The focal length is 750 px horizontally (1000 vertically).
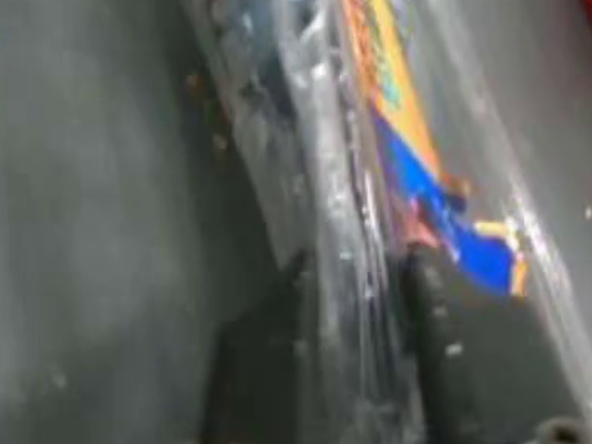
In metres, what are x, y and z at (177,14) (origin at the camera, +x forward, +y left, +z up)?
(0.173, 0.027, 0.036)

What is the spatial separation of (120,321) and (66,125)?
3.0 cm

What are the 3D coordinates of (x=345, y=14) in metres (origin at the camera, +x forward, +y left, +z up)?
(0.142, -0.009, 0.029)

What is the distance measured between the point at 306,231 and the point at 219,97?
0.045 meters

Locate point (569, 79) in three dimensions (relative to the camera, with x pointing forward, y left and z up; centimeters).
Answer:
(37.2, -13.6, 5.4)

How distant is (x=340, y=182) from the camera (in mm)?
132

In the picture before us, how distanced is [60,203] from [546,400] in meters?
0.083

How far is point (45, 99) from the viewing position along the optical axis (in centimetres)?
13.6

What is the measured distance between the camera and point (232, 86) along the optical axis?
154mm

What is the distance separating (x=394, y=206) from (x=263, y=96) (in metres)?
0.032

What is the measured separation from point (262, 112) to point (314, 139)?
0.017m

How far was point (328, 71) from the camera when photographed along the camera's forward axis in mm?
138

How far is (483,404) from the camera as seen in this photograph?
101 mm

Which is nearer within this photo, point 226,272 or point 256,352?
point 256,352

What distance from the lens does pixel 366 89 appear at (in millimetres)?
140

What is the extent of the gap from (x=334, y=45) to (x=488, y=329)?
0.162 ft

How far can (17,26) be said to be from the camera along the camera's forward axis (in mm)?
138

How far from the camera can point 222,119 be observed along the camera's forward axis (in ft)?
0.555

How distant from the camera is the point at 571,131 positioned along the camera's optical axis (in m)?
0.340
